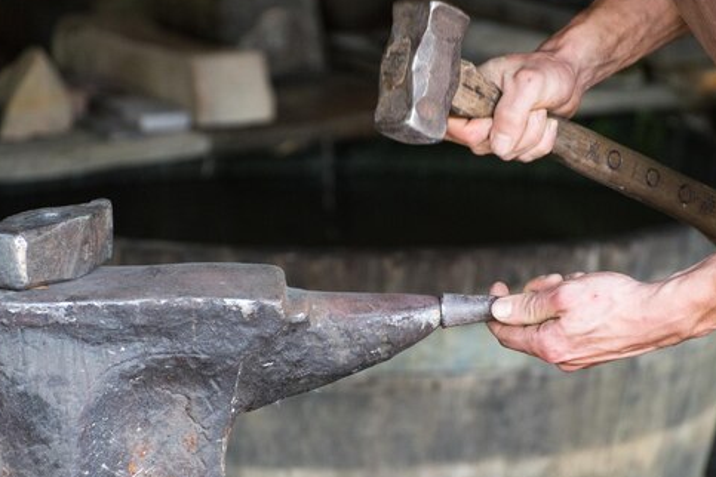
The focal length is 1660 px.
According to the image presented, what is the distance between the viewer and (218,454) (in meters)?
1.68

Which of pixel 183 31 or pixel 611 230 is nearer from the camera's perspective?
pixel 611 230

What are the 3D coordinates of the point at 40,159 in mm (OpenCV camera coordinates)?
(-681, -170, 3563)

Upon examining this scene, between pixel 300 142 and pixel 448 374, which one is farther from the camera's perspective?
pixel 300 142

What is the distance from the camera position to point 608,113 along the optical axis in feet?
13.4

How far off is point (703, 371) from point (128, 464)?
1703 mm

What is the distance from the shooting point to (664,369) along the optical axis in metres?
3.00

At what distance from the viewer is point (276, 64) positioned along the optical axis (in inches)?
175

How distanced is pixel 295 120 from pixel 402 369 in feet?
4.25

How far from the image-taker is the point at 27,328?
158 centimetres

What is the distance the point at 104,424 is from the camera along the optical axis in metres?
1.63

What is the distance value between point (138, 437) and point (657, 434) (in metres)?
1.62

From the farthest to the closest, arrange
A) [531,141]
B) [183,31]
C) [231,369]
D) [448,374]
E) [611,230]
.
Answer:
[183,31] → [611,230] → [448,374] → [531,141] → [231,369]

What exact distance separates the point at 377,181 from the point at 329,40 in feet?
2.60

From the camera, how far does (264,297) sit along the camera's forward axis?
162 centimetres

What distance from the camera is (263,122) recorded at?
395 cm

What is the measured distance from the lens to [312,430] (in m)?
2.81

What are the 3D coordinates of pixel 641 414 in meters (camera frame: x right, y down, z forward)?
(0.51, 0.32, 3.00)

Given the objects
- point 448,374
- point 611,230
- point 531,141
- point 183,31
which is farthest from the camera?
point 183,31

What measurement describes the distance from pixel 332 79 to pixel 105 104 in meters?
0.73

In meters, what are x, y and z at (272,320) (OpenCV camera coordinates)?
(-0.08, 0.08, 1.63)

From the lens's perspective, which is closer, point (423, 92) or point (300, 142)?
point (423, 92)

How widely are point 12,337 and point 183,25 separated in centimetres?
303
